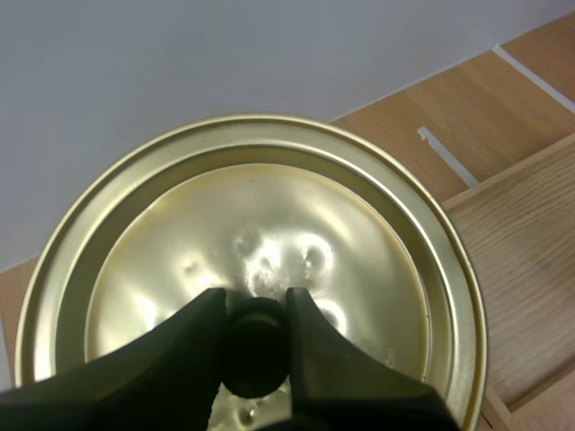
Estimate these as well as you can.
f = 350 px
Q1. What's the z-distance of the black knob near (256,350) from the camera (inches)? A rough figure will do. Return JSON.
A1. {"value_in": 4}

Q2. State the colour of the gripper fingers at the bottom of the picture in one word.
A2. Black

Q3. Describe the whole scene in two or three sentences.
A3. A shiny gold-coloured round lid with a dark knob fills much of the view, and dark gripper fingers reach in from the bottom on either side of the knob. Behind it is a wood-grain surface with pieces of whitish tape, next to a plain pale grey area at the top left. Part of a wooden tray-like object is visible on the right.

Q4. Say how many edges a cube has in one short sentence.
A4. A cube has 12 edges.

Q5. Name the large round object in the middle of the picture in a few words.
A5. A shiny gold-coloured lid

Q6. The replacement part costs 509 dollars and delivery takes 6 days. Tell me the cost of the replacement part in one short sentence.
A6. The replacement part costs 509 dollars.

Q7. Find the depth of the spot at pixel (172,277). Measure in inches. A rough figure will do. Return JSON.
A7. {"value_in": 5}

